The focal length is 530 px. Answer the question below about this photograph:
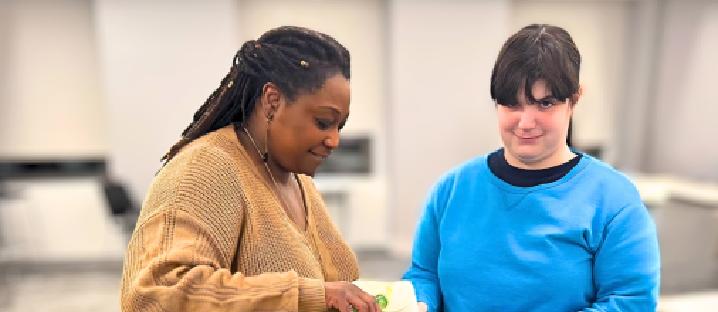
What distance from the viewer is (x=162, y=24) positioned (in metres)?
4.63

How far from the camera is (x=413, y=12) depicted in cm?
479

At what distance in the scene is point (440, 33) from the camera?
4803mm

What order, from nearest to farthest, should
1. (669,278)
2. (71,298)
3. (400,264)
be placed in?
(669,278), (71,298), (400,264)

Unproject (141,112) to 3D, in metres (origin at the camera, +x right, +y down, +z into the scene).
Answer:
(-1.88, -0.37, 4.73)

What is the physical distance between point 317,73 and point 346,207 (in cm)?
438

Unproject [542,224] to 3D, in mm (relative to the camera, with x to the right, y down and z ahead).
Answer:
(350, 131, 976)

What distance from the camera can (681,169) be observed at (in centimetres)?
531

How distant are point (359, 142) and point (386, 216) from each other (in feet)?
2.61

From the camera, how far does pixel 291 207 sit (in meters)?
1.07

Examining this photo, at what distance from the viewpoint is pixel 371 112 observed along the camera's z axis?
206 inches

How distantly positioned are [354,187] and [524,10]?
2449 millimetres

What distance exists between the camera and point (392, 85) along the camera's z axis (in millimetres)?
4934

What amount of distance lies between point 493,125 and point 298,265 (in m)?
0.54

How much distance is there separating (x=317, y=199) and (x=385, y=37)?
4.14 metres

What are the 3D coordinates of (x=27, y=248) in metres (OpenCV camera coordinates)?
(-3.02, 0.85, 5.01)

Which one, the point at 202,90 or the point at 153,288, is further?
the point at 202,90

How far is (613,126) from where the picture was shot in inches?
217

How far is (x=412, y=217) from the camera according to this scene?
5151mm

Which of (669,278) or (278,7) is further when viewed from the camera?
(278,7)

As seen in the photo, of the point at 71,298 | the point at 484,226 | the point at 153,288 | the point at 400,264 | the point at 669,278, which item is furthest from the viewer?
the point at 400,264

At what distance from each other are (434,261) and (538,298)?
0.25 meters

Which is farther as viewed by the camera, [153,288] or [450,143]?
[450,143]
